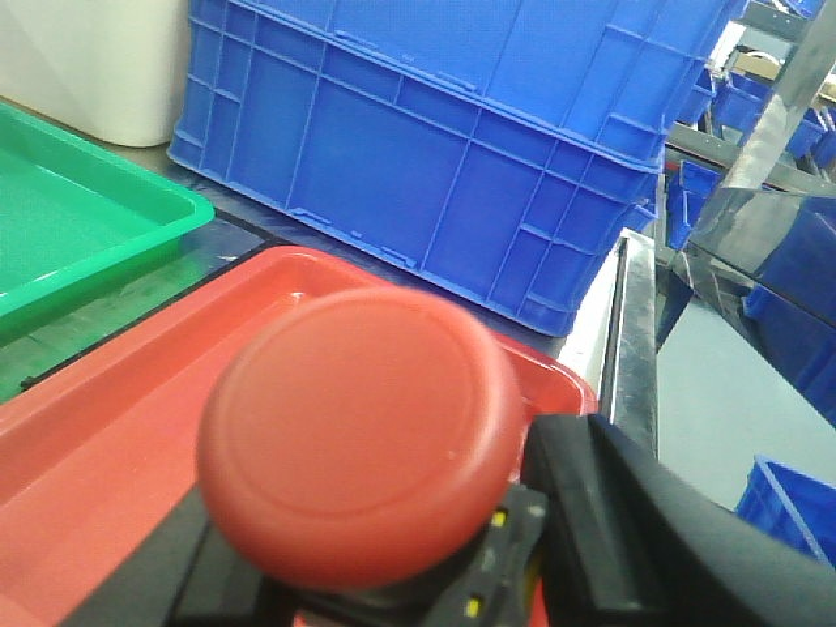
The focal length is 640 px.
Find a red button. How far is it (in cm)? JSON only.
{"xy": [361, 430], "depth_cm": 7.8}
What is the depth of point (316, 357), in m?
0.085
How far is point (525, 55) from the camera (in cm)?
48.2
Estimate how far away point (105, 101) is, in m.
0.588
